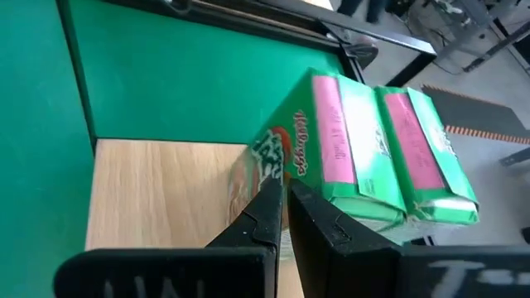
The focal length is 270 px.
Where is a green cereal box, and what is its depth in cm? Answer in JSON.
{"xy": [440, 199], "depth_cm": 11.4}
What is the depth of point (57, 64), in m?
0.255
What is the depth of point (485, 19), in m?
2.492
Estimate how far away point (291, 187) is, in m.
0.097
